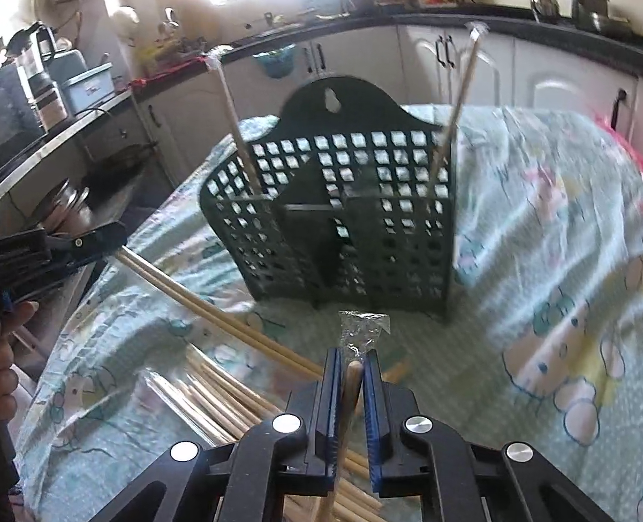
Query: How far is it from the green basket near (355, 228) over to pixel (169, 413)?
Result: 8.1 inches
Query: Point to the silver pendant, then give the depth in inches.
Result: not in this picture
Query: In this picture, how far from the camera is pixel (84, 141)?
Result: 50.9 inches
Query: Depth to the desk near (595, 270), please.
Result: 8.4 inches
